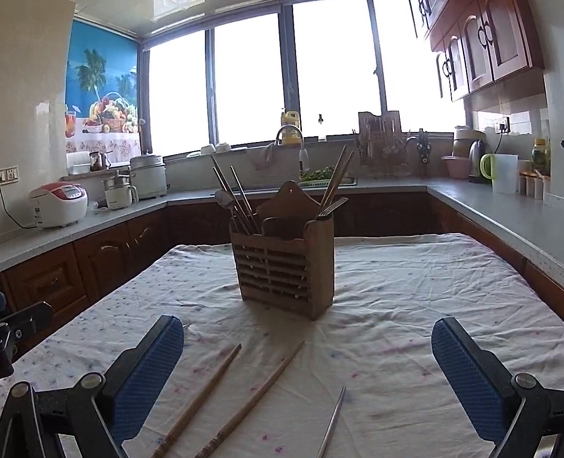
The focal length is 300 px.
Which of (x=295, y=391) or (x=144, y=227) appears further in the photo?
(x=144, y=227)

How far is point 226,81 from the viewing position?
216.8 centimetres

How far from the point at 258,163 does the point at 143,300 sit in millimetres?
1628

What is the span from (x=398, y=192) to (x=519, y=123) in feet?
2.616

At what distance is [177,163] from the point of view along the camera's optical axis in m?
2.230

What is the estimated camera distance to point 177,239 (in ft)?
5.592

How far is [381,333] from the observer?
344 mm

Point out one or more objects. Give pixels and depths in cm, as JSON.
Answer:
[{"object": "metal chopstick", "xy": [323, 447], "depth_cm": 19.3}]

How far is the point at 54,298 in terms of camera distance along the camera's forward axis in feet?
2.895

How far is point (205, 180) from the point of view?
7.144 feet

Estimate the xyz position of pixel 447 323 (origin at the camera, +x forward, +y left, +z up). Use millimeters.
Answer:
(89, -57, -33)

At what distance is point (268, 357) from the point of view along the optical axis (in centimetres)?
32.6

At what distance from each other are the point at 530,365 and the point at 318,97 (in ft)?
6.958

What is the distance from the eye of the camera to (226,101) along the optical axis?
7.245 ft

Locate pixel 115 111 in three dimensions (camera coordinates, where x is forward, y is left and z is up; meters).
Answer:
(1.981, 1.347, 0.925)

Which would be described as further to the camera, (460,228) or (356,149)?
(356,149)

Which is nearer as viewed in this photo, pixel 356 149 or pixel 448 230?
pixel 448 230

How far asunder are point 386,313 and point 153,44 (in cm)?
283.7
